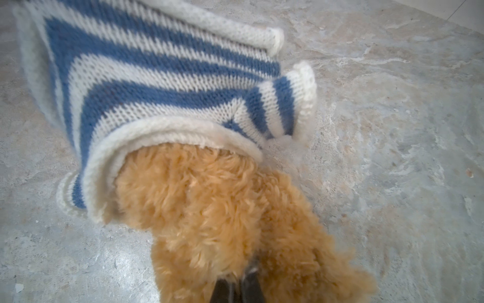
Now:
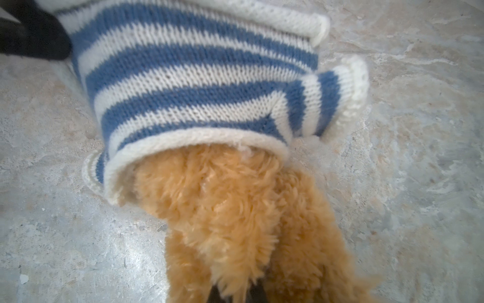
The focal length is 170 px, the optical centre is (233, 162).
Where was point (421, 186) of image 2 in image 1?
[384, 170]
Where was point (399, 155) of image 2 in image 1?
[363, 144]
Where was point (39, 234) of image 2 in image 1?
[34, 245]
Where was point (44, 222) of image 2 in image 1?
[38, 233]
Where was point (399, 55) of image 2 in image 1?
[358, 58]
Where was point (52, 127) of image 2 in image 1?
[45, 145]
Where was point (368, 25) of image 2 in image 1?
[330, 34]
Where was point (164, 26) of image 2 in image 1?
moved
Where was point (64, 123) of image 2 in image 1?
[55, 142]
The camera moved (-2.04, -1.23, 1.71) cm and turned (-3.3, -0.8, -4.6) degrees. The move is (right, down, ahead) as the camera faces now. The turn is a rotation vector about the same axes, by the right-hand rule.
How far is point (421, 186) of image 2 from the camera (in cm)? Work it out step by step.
In image 1: (384, 170)
Lens distortion: small
Without the rotation = (384, 170) rotated by (3.3, 0.8, 4.6) degrees = (387, 173)
Shift in x = 387 - 421 = -34 px
Pixels from centre = 387 - 233 = 154 px
Depth = (focal length * move right - pixels from centre * move ahead) / shift = (170 * (-2.04) - 154 * 1.71) / (-34) = (-346.8 - 263.34) / (-34) = -610.14 / (-34) = 17.9 cm
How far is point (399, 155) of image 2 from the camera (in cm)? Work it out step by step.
In image 1: (363, 144)
Lens distortion: small
Without the rotation = (363, 144) rotated by (3.3, 0.8, 4.6) degrees = (369, 145)
Shift in x = 369 - 399 = -30 px
Pixels from centre = 369 - 233 = 136 px
Depth = (focal length * move right - pixels from centre * move ahead) / shift = (170 * (-2.04) - 136 * 1.71) / (-30) = (-346.8 - 232.56) / (-30) = -579.36 / (-30) = 19.3 cm
